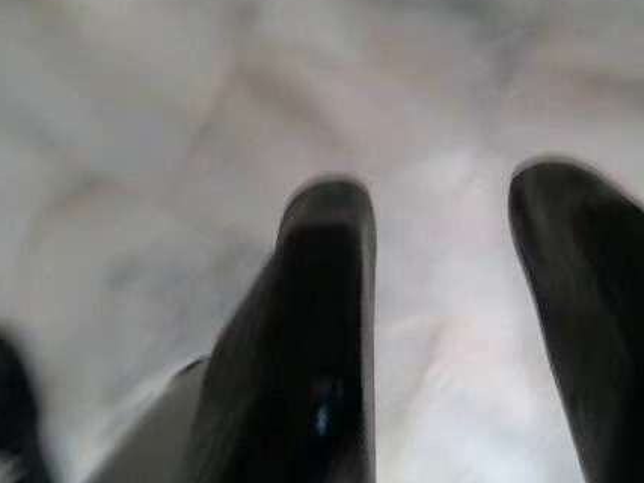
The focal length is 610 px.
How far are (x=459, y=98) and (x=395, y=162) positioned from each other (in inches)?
3.79

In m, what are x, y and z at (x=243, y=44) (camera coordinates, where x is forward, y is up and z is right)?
(0.659, 0.215, -0.085)

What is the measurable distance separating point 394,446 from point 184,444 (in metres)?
0.62

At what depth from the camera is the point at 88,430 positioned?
67.3 centimetres

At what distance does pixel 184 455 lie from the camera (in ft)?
0.23

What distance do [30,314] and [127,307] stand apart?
0.323 feet

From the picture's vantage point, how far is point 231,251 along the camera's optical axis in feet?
2.17

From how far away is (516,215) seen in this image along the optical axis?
0.317 feet

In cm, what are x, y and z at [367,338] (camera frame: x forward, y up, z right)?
(7.7, -1.2, 0.6)

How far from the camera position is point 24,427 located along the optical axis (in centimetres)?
66.1

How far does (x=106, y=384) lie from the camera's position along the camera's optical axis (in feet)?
2.20

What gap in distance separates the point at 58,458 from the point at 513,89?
612mm

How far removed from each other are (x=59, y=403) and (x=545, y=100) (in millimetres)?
601

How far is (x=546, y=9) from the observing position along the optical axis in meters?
0.63

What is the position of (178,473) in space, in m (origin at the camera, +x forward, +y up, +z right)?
(0.069, -0.024, -0.015)

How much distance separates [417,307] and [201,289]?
0.748 ft

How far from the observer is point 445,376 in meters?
0.64

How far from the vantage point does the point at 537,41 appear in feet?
2.07
